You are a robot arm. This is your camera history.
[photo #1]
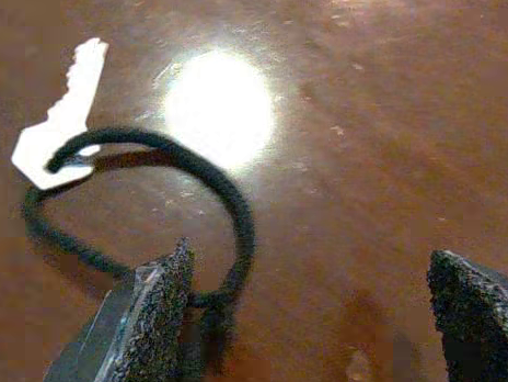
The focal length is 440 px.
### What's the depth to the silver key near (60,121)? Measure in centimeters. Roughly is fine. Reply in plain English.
About 14 centimeters.

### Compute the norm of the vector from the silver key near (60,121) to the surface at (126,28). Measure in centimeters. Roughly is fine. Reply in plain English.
Somewhere around 4 centimeters.

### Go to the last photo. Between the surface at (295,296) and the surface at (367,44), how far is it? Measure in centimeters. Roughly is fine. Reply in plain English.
That's roughly 10 centimeters.

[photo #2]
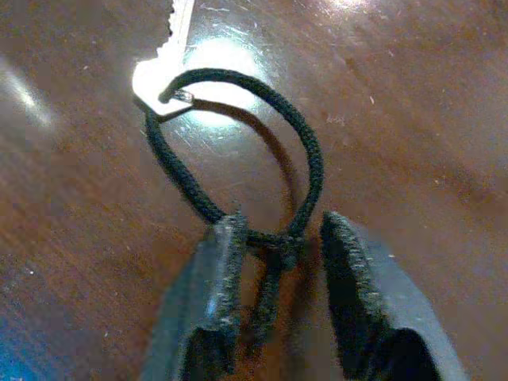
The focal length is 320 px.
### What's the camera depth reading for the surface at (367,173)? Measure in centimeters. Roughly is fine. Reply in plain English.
It's about 13 centimeters away.

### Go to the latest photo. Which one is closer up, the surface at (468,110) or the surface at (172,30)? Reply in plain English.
The surface at (172,30) is in front.

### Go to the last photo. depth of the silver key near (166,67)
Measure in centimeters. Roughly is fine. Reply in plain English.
12 centimeters or so.

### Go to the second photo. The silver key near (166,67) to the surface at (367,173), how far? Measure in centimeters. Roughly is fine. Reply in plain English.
~9 centimeters

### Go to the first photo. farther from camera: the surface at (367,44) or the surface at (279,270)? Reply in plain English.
The surface at (367,44).

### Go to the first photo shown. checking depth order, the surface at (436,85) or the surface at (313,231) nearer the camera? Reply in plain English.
The surface at (313,231) is in front.

